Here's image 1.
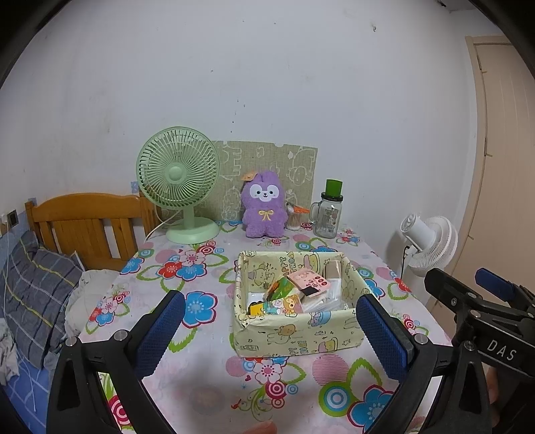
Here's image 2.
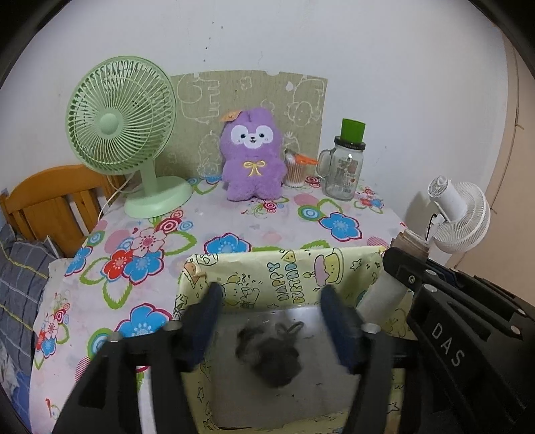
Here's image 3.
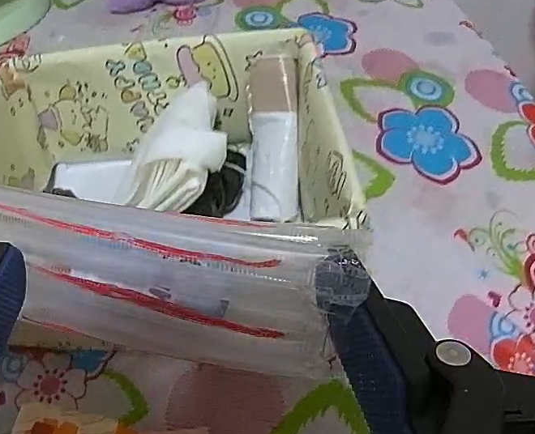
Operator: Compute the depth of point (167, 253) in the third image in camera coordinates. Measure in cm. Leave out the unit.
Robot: 10.5
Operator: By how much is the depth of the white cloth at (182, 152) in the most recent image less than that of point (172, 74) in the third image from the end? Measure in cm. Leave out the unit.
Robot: 25.7
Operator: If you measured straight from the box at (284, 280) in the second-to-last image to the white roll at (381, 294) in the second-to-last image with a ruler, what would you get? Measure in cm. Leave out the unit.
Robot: 9.0
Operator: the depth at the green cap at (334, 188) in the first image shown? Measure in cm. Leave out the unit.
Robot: 59.3
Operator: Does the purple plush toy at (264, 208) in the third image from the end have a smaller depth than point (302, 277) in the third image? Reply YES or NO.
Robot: NO.
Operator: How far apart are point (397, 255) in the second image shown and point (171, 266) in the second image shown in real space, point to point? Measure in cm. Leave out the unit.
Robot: 28.4
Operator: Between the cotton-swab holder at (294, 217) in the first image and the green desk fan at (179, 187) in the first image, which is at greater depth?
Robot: cotton-swab holder
